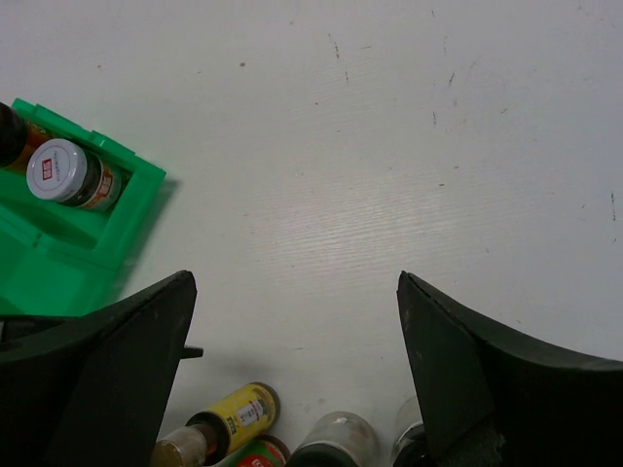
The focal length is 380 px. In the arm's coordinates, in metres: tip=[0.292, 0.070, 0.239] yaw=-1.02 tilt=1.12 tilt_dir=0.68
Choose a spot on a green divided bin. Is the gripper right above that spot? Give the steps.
Green divided bin: pixel (58, 248)
Going straight down, the gripper lands at: (368, 306)
Offset right in the picture ~ -0.291 m
Offset up in the picture ~ 0.053 m
Picture right, in the arm's axes = (cos(yaw), sin(yaw)) = (cos(-1.02), sin(-1.02)) = (0.523, -0.852)
Picture up, in the arm's axes = (-sin(yaw), cos(yaw)) = (0.852, 0.523)
Move = offset right * picture right + offset up * picture up = -0.291 * (0.523, -0.852) + 0.053 * (0.852, 0.523) = (-0.107, 0.276) m
Target = tip + move = (0.292, 0.070) + (-0.107, 0.276) = (0.185, 0.346) m
Distance to move = sqrt((-0.107)**2 + 0.276**2) = 0.296 m
Lined up (within 0.02 m)? 0.296 >= 0.02, so no
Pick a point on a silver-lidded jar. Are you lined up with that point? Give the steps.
Silver-lidded jar: pixel (63, 173)
Going straight down, the gripper lands at: (368, 306)
Offset right in the picture ~ -0.266 m
Offset up in the picture ~ 0.119 m
Picture right, in the arm's axes = (cos(yaw), sin(yaw)) = (cos(-1.02), sin(-1.02)) = (0.523, -0.852)
Picture up, in the arm's axes = (-sin(yaw), cos(yaw)) = (0.852, 0.523)
Move = offset right * picture right + offset up * picture up = -0.266 * (0.523, -0.852) + 0.119 * (0.852, 0.523) = (-0.038, 0.289) m
Target = tip + move = (0.292, 0.070) + (-0.038, 0.289) = (0.254, 0.359) m
Distance to move = sqrt((-0.038)**2 + 0.289**2) = 0.291 m
Lined up (within 0.02 m)? 0.291 >= 0.02, so no
